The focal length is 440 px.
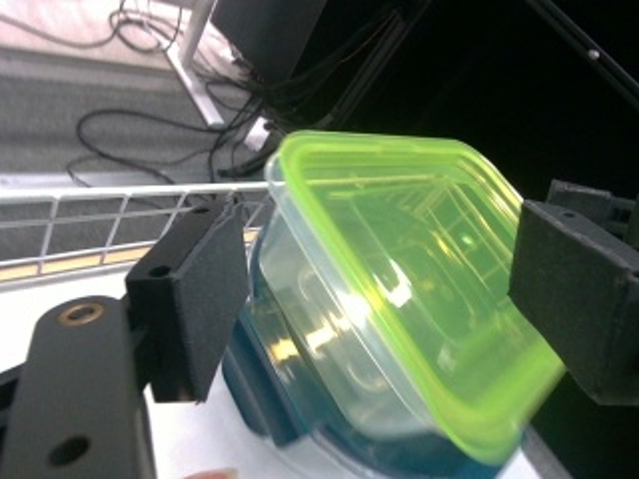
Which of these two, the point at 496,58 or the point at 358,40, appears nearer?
the point at 496,58

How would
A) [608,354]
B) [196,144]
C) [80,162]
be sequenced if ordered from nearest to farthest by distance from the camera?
[608,354], [80,162], [196,144]

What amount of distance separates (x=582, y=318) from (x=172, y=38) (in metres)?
2.299

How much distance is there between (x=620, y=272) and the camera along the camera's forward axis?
0.072 metres

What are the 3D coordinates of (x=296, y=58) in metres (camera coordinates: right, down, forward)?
(-0.088, -0.718, 1.731)

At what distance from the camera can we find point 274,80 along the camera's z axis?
1.870 meters

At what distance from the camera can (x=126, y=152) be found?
1488mm

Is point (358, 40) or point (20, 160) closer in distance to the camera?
point (20, 160)

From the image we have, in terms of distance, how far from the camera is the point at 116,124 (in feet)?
5.068

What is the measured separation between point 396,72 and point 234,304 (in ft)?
4.928

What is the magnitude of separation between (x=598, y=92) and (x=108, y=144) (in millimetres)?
1483

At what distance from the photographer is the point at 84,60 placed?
165.8cm

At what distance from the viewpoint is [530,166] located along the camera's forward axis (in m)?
1.246

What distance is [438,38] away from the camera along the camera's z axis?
4.436 feet

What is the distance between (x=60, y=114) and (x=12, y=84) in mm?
159

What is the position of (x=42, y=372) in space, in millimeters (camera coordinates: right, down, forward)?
(-38, 19, 63)

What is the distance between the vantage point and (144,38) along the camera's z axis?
6.376 feet

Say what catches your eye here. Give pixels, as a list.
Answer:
- lidded container (398, 300)
- teal container (268, 390)
